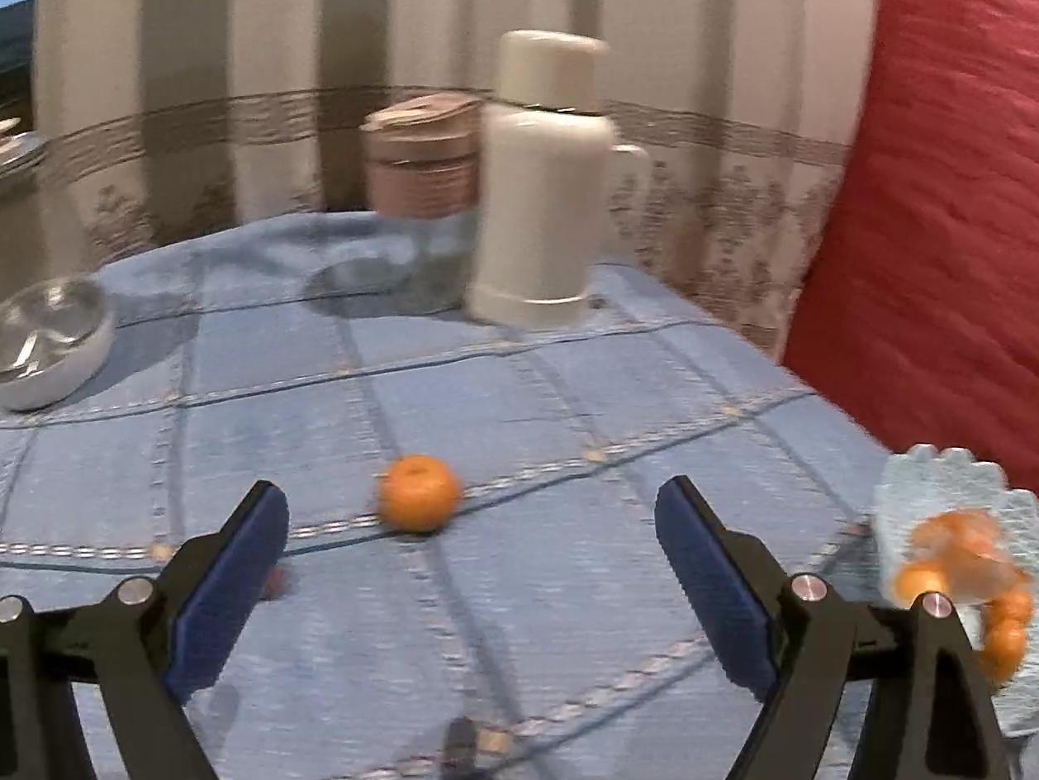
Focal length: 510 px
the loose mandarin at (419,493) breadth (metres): 0.044
